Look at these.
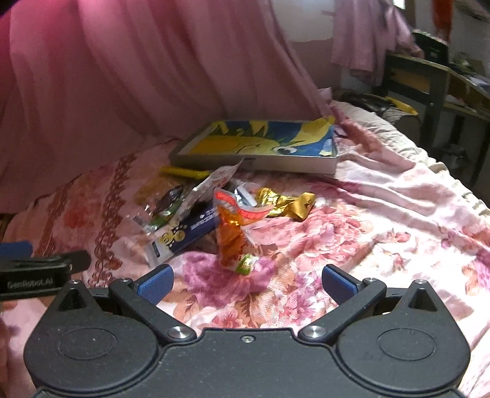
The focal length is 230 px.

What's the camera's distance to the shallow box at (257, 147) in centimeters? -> 53.9 centimetres.
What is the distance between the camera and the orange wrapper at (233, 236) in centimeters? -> 29.2 centimetres.
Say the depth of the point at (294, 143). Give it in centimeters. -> 54.9 centimetres.
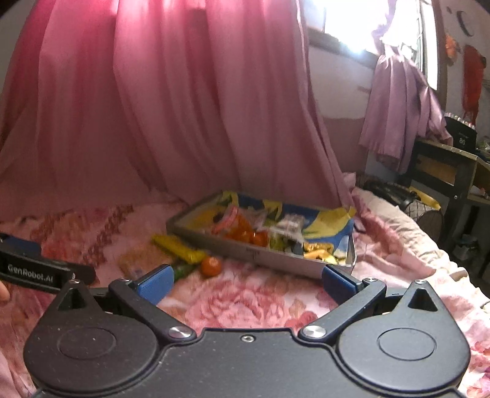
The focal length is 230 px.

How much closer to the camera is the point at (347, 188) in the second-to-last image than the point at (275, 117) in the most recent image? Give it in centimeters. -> 18.6 centimetres.
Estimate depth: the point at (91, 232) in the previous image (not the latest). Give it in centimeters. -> 34.5 centimetres.
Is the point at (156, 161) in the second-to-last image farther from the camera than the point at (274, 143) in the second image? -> No.
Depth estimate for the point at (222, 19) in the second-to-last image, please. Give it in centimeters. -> 47.3 centimetres.
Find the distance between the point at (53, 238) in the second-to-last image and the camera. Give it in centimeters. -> 32.6 centimetres.
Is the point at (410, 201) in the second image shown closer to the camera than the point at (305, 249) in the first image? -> No.
